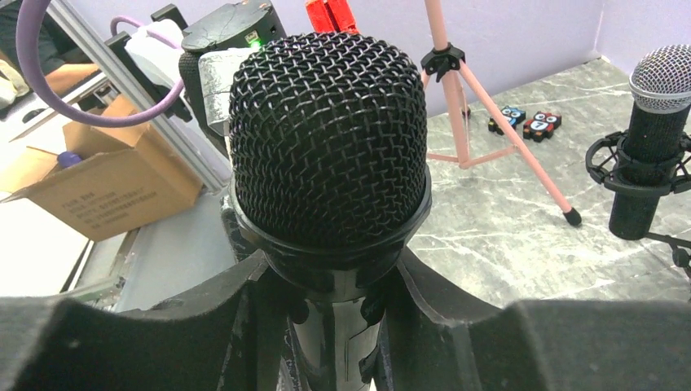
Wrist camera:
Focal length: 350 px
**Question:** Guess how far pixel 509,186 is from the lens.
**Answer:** About 64.2 cm.

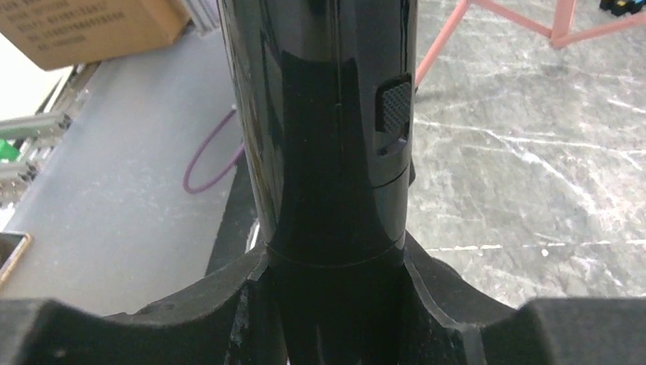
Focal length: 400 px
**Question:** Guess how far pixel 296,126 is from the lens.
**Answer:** About 7.7 cm.

